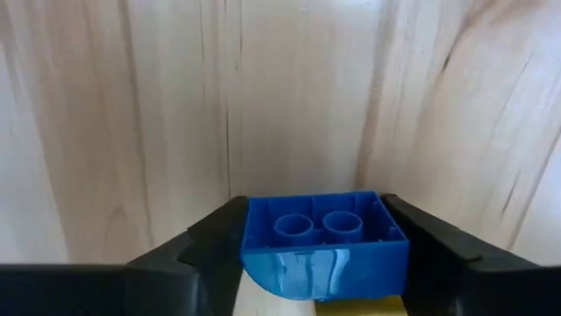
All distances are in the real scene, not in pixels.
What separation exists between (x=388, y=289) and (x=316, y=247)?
23 mm

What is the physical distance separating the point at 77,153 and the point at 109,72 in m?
0.030

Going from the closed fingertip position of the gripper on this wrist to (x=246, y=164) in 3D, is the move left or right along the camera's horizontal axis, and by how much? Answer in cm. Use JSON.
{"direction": "left", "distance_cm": 2.3}

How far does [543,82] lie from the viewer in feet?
0.284

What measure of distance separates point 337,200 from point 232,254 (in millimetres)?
36

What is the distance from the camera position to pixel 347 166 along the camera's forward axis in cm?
9.5

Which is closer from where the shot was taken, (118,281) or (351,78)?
(118,281)

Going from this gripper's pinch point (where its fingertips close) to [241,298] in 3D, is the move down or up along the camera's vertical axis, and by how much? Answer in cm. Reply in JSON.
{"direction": "down", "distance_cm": 3.8}

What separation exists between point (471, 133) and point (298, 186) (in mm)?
59

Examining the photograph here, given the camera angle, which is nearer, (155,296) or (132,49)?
(155,296)

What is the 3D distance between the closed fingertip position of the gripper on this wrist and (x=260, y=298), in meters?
0.044

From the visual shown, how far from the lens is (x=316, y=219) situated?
0.291 feet

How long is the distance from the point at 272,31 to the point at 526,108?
0.274 ft

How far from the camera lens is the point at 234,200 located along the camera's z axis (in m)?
0.096

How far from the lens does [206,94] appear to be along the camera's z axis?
8.6 centimetres

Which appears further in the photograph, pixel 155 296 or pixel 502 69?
pixel 502 69

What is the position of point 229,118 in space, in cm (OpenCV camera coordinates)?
(-1.7, -1.3, 8.9)

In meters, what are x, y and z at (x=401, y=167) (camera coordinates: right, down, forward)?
(0.040, 0.002, 0.096)

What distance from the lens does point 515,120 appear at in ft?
0.297

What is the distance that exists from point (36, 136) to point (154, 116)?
0.039 metres

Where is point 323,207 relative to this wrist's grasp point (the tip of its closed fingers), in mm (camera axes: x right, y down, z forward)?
(2, -4, -20)

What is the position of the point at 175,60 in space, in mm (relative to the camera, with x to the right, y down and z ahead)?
(-32, -29, 82)

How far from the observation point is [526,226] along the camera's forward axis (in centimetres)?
10.5

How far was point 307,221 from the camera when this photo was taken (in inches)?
3.19

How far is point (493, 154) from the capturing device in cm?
9.5
